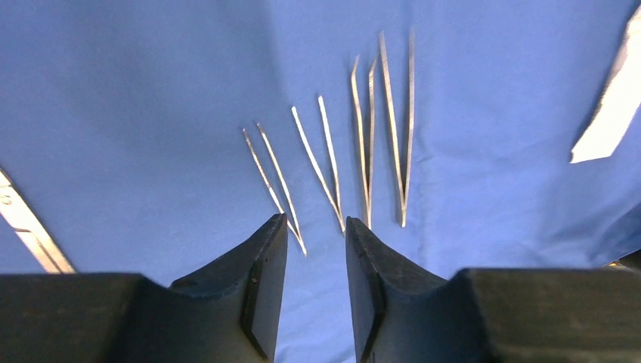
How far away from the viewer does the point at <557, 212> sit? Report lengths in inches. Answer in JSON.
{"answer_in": 12.3}
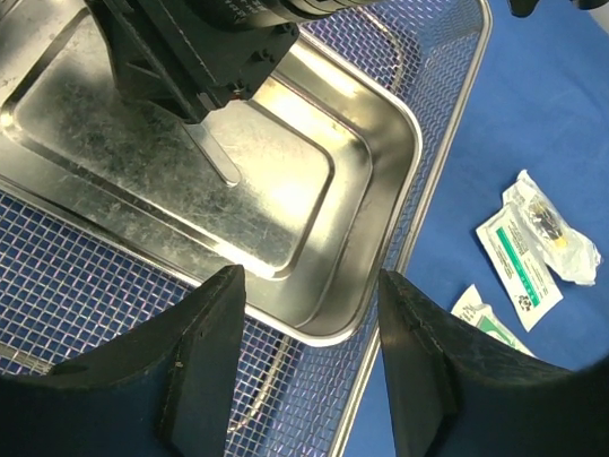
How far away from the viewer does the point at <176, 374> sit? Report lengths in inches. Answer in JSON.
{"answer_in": 3.1}
